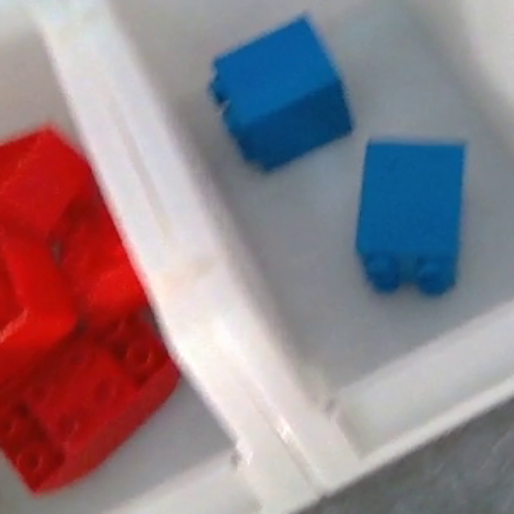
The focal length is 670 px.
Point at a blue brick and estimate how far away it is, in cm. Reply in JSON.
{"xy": [414, 178], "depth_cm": 20.8}
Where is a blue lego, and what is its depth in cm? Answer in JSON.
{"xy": [279, 89], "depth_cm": 22.8}
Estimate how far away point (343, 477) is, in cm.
18.5
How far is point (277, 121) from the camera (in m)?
0.232
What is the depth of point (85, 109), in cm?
18.0
